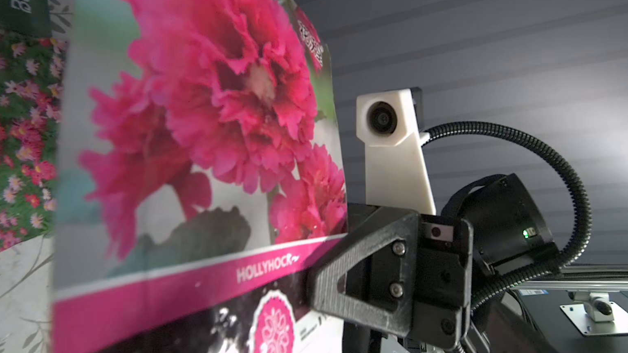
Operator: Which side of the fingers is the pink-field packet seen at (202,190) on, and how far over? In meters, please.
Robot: 0.037 meters to the left
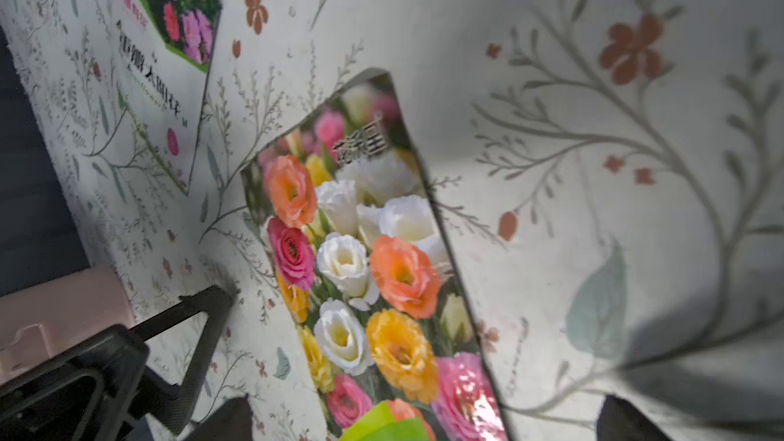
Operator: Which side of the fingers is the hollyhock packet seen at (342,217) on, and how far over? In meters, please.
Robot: 0.037 meters to the left
